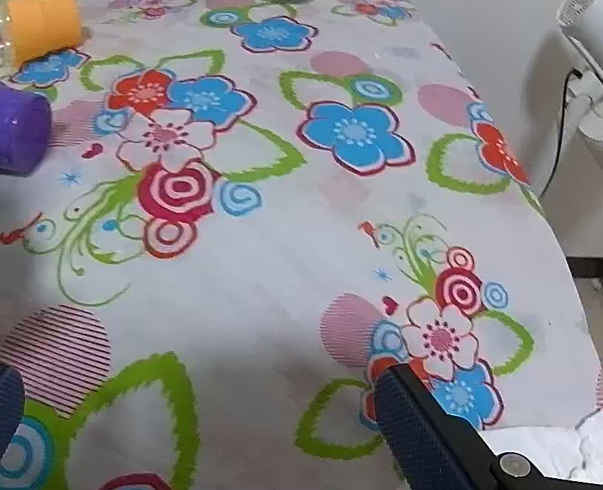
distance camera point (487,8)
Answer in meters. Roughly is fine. That's 0.63 meters.
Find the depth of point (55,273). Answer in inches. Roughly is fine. 8 inches from the camera.
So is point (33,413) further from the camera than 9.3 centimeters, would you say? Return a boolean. true
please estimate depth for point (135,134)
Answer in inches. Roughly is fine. Roughly 12 inches.
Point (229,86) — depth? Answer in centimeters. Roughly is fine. Point (229,86) sits about 34 centimeters away.
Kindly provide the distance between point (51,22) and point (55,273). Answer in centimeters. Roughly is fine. That's roughly 28 centimeters.
